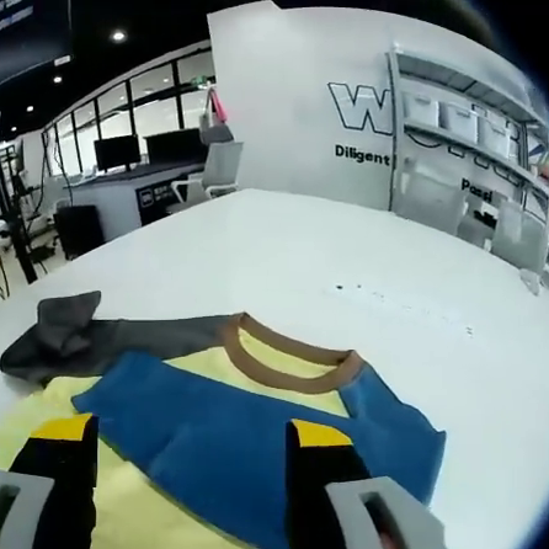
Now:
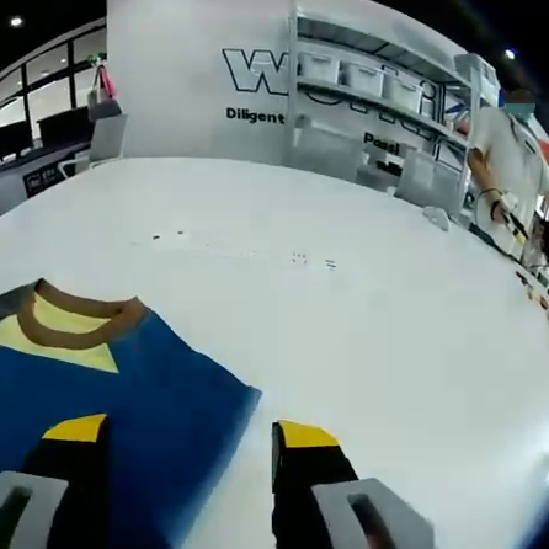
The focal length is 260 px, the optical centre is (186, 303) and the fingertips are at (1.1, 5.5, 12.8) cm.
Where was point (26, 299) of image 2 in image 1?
[229, 332]
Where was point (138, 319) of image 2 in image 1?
[358, 370]
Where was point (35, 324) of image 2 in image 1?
[251, 361]
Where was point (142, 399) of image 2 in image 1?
[373, 441]
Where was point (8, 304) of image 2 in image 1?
[204, 333]
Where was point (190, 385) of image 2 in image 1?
[405, 431]
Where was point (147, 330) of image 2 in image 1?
[366, 381]
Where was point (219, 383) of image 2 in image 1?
[423, 432]
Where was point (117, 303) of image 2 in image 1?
[335, 352]
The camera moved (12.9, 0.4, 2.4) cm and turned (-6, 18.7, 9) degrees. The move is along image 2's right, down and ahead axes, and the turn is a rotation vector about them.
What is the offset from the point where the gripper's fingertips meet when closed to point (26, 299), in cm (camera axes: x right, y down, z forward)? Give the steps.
Match in image 1: (229, 332)
Lens distortion: too large to triangulate
Depth: about 23.9 cm
Right of the camera: about -17.1 cm
Down from the camera: about -0.4 cm
Offset = (right, down, depth) - fingertips = (-17.1, -0.4, 23.9) - (1.1, 5.5, 12.8) = (-18.2, -5.9, 11.1) cm
Would the fingertips close on that exact spot? no
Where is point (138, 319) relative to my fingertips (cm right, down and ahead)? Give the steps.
Match in image 1: (358, 370)
Lens distortion: too large to triangulate
Depth: about 21.1 cm
Right of the camera = (x - centre x) * depth / focal length = (138 - 186) * 21.1 / 260 = -3.9 cm
Down from the camera = (y - centre y) * depth / focal length = (319 - 303) * 21.1 / 260 = 1.3 cm
Offset = (right, down, depth) - fingertips = (-3.9, 1.3, 21.1) - (1.1, 5.5, 12.8) = (-5.0, -4.2, 8.3) cm
Would the fingertips close on that exact spot? no
